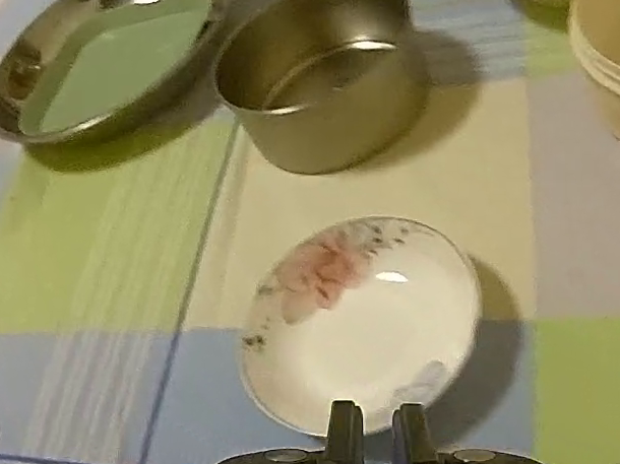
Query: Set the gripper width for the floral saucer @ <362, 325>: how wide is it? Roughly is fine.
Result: Maybe 104mm.
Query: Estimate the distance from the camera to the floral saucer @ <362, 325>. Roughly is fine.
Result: It's 329mm away.
